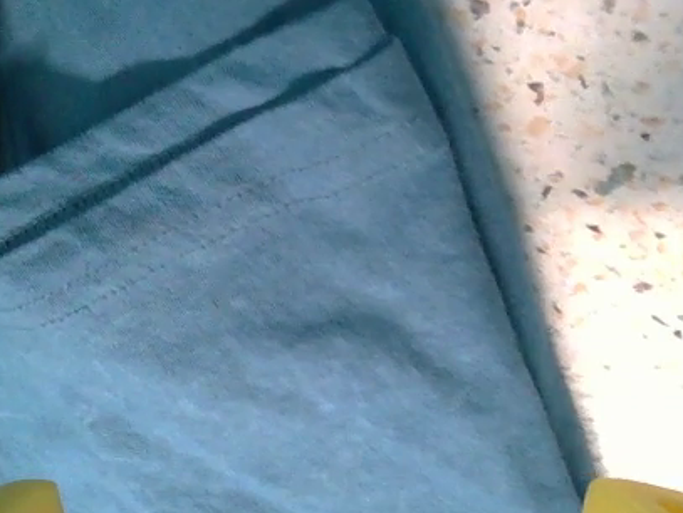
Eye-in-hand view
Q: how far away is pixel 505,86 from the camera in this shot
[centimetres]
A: It's roughly 11.9 cm from the lens.
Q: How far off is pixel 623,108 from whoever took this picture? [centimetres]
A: It's 11.3 cm away.
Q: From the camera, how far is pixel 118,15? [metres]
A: Roughly 0.143 m.
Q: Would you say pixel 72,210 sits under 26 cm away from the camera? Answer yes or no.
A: yes
